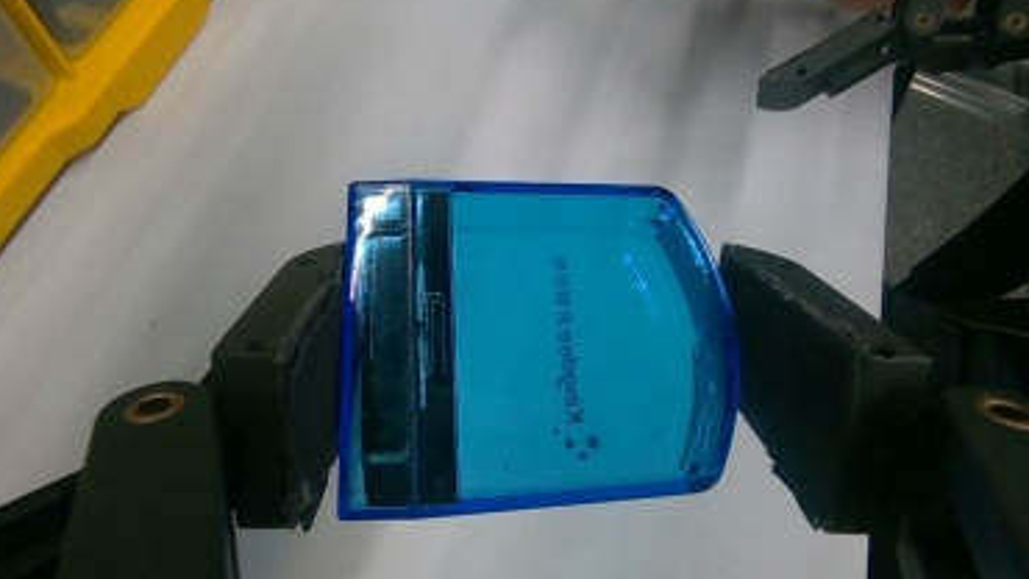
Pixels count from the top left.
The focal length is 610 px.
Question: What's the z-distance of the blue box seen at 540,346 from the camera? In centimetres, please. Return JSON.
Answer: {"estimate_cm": 8.1}

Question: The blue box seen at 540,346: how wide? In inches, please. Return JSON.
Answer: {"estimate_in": 2.1}

